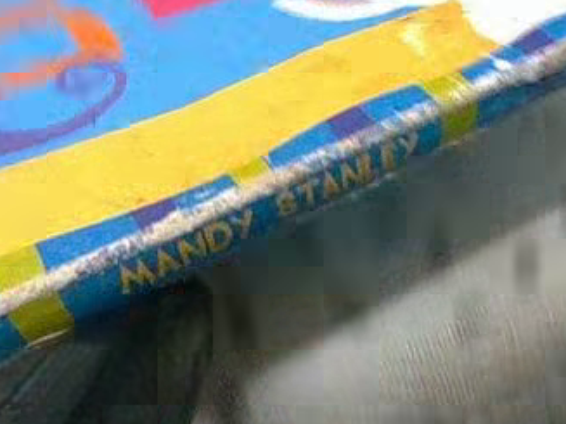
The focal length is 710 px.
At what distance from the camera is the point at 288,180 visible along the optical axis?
91 mm

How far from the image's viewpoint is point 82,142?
0.102 meters

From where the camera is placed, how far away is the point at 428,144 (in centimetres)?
10.1

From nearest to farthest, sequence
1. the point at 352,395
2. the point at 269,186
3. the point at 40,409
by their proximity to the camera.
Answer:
1. the point at 40,409
2. the point at 269,186
3. the point at 352,395

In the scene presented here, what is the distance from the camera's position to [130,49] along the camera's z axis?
0.118 metres

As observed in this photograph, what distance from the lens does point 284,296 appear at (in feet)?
0.394

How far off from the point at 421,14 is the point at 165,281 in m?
0.061

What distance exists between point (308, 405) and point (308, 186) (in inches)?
1.53

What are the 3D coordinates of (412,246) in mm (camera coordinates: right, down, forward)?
(23, 6, 125)

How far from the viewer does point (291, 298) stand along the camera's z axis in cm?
12.0

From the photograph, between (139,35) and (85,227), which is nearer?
(85,227)

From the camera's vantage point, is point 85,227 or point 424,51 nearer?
point 85,227

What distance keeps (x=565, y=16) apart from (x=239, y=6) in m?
0.054

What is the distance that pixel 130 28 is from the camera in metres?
0.122

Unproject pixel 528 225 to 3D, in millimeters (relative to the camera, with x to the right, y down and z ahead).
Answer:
(46, 2, 127)

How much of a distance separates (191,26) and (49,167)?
1.45 inches

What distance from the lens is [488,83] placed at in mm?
100

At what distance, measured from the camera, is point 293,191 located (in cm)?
9.2

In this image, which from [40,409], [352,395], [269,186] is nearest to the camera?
[40,409]

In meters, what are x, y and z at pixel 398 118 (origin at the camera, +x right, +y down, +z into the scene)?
(0.016, -0.013, 0.097)

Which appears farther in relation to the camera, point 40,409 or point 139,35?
point 139,35

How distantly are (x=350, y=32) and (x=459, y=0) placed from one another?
19 mm

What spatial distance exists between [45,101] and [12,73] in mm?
10
